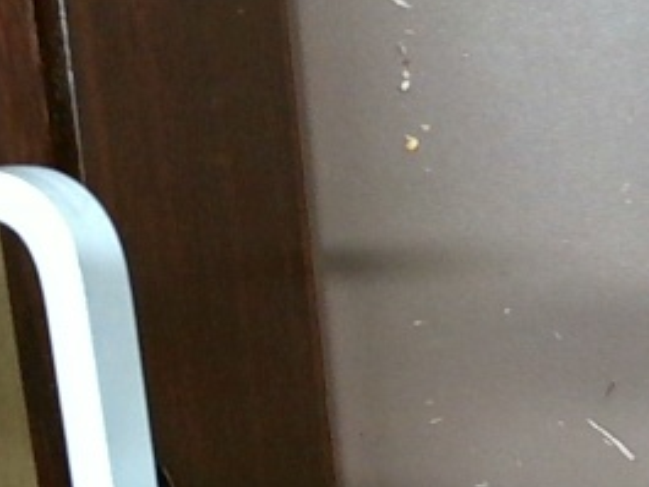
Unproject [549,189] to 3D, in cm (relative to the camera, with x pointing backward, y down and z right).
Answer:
(-26.5, -1.5, 6.4)

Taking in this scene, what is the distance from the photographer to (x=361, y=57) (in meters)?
0.28

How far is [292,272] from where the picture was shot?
281mm

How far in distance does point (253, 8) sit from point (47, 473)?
145mm

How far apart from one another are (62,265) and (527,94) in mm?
162

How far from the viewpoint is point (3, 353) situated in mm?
167

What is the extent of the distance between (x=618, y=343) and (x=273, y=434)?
0.328 ft

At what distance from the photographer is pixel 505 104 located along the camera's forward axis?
0.877ft

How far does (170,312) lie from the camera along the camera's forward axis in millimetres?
219

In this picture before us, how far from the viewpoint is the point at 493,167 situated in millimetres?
271

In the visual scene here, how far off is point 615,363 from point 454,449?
0.06m

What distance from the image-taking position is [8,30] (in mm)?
177

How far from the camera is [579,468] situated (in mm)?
272

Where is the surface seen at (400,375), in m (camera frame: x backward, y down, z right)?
(-0.291, 0.041, 0.024)

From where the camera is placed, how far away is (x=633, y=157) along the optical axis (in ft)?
0.84

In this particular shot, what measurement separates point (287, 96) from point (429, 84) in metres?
0.04

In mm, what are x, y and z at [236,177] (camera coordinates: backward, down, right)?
(-253, -17, -23)

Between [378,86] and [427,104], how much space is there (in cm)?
1.6
